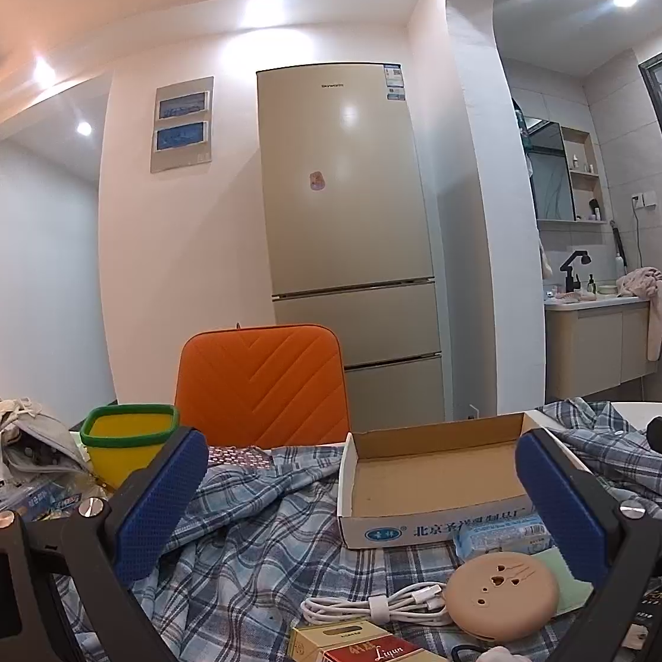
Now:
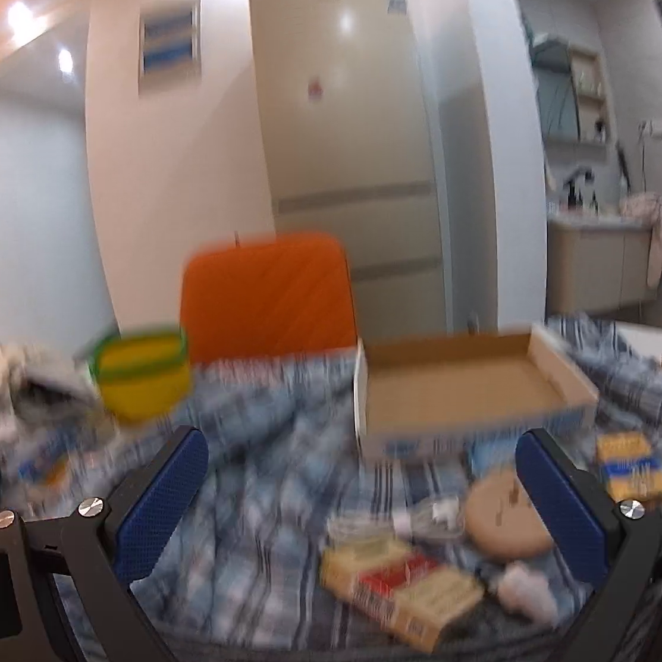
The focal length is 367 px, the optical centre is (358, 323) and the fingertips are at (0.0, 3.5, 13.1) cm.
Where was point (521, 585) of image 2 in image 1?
out of view
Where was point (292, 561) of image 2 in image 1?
[263, 635]
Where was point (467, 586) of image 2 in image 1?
out of view
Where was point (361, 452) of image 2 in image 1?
[343, 535]
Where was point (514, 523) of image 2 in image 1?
[499, 603]
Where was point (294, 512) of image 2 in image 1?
[270, 588]
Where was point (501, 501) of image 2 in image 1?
[485, 581]
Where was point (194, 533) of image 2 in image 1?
[167, 597]
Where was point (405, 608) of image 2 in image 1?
out of view
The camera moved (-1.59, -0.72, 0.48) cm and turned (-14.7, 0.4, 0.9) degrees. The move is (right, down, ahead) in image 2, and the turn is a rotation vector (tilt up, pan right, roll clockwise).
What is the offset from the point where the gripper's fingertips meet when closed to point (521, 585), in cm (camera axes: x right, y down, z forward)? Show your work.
Match in image 1: out of view, so can't triangulate
Depth by eye ~ 15.3 cm
Right of the camera ~ 9.3 cm
Down from the camera ~ 15.0 cm
From the fingertips = (right, down, depth) - fingertips = (9.3, 15.0, 15.3) - (0.0, 3.5, 13.1) = (9.3, 11.5, 2.2) cm
If I closed now, would that point be between the fingertips? no
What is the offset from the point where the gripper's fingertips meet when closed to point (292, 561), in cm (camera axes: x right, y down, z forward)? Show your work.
Match in image 1: (263, 635)
Lens distortion: too large to triangulate
Depth by eye ~ 21.4 cm
Right of the camera ~ -4.6 cm
Down from the camera ~ 16.7 cm
From the fingertips = (right, down, depth) - fingertips = (-4.6, 16.7, 21.4) - (0.0, 3.5, 13.1) = (-4.6, 13.2, 8.3) cm
If I closed now, would that point be between the fingertips? no
